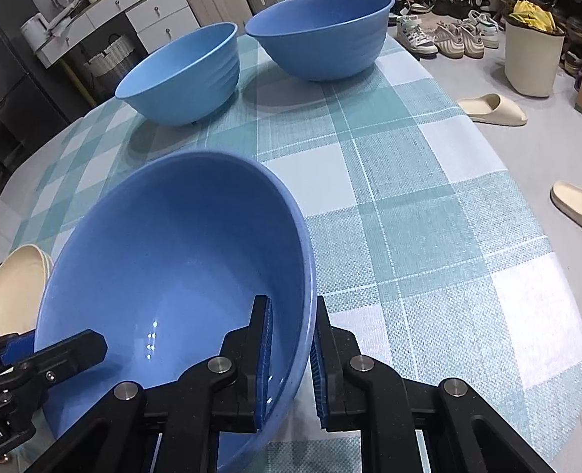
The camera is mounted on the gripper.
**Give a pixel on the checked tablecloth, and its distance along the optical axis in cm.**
x=422, y=195, 20.7cm

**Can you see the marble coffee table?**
no

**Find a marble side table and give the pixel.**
I can't spot any marble side table.

